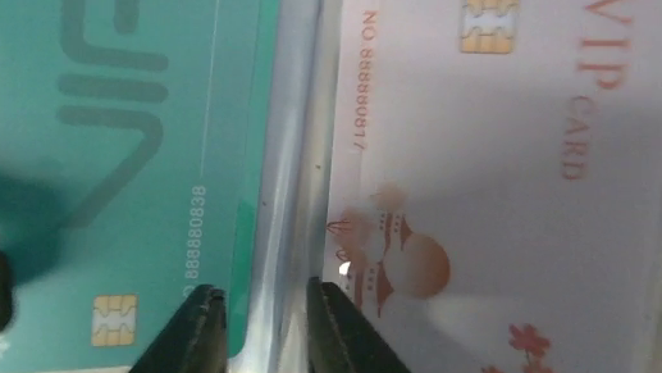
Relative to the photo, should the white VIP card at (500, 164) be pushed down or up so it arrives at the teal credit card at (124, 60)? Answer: up
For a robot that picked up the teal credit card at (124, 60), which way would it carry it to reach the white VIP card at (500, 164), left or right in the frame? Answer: right
